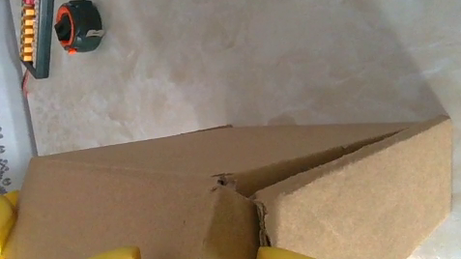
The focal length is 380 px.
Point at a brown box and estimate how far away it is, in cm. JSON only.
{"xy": [350, 195], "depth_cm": 11.9}
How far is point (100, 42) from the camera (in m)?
0.431
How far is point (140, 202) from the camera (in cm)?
10.8
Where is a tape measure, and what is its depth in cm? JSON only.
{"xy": [79, 31], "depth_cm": 40.1}
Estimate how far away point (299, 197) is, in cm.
10.1
